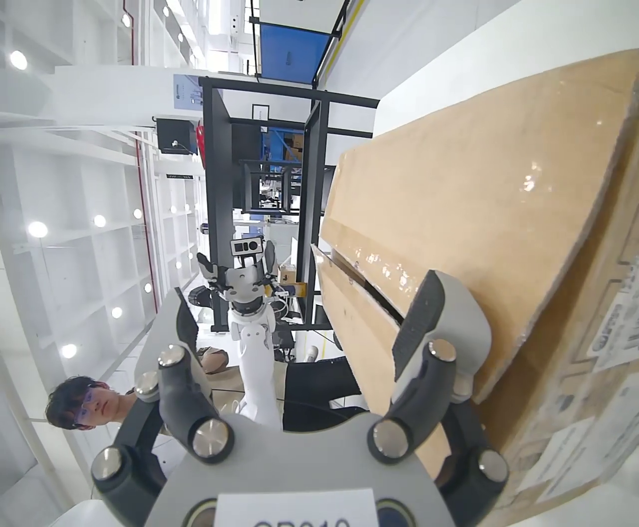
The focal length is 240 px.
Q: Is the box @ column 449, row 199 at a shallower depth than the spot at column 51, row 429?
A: Yes
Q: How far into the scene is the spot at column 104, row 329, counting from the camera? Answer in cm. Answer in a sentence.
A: From the viewpoint of this photo, the spot at column 104, row 329 is 393.0 cm away.
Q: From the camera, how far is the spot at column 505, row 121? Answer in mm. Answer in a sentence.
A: From where the picture was taken, the spot at column 505, row 121 is about 83 mm away.
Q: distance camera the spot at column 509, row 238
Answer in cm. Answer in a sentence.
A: From where the picture was taken, the spot at column 509, row 238 is about 8.0 cm away.
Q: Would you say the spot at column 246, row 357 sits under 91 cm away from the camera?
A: Yes
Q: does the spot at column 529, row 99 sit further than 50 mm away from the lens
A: Yes
